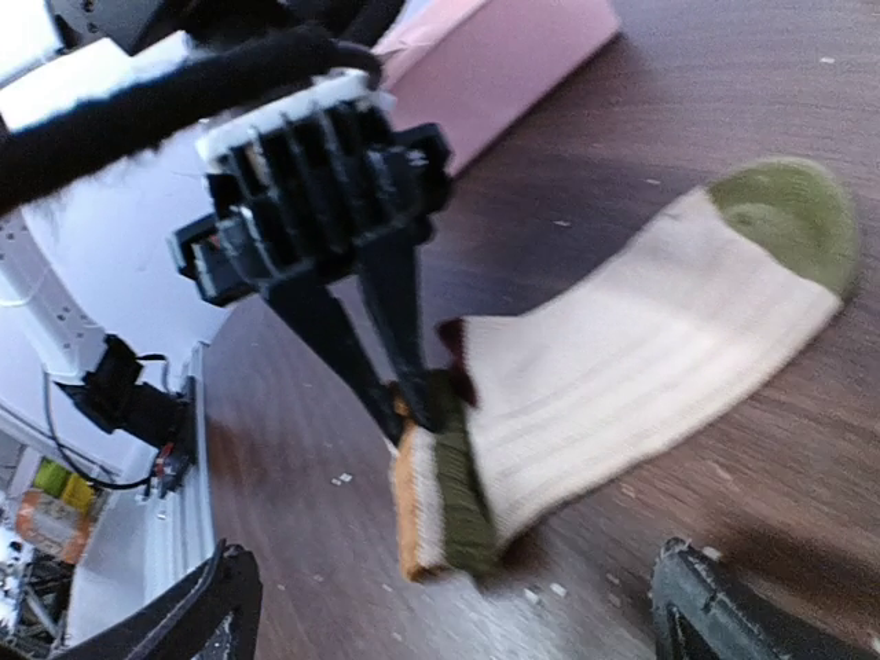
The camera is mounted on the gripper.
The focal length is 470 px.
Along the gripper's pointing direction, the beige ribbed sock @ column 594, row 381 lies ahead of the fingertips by 6.7 centimeters.
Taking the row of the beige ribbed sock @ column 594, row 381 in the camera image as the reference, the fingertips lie below it.
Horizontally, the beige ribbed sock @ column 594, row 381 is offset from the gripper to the right.
